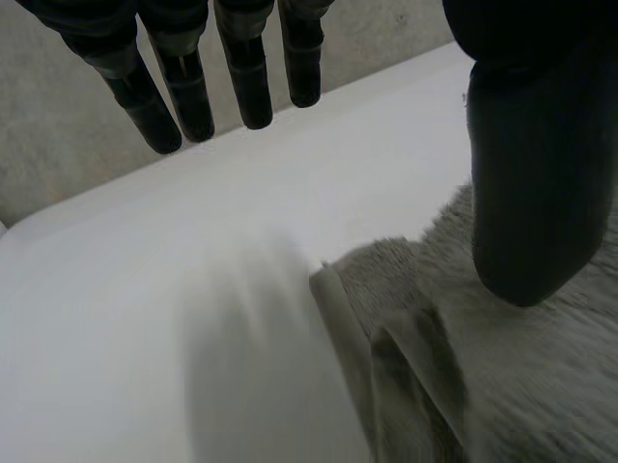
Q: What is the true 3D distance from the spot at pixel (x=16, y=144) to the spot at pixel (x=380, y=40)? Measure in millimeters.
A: Approximately 642mm.
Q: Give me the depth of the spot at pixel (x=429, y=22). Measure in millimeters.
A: It's roughly 731mm from the lens.
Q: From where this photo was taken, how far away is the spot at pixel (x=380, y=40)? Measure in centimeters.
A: Looks like 71.3cm.
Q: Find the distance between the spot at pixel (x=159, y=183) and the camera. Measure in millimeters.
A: Its depth is about 571mm.
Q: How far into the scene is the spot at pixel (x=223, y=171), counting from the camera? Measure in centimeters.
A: About 55.1cm.
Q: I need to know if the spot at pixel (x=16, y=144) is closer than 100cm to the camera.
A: yep
